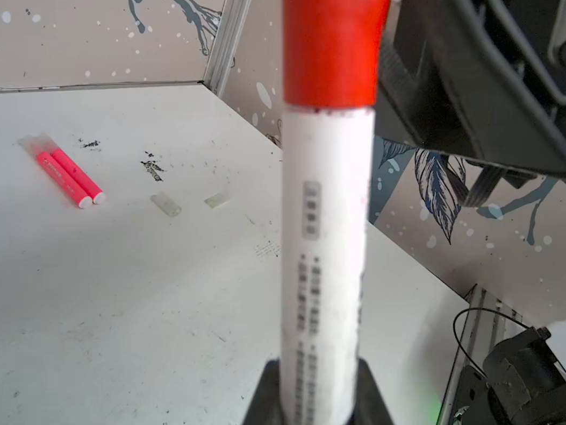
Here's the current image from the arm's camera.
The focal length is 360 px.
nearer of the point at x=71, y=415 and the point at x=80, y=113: the point at x=71, y=415
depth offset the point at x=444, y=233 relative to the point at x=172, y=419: 33.7cm
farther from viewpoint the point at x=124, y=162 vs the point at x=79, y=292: the point at x=124, y=162
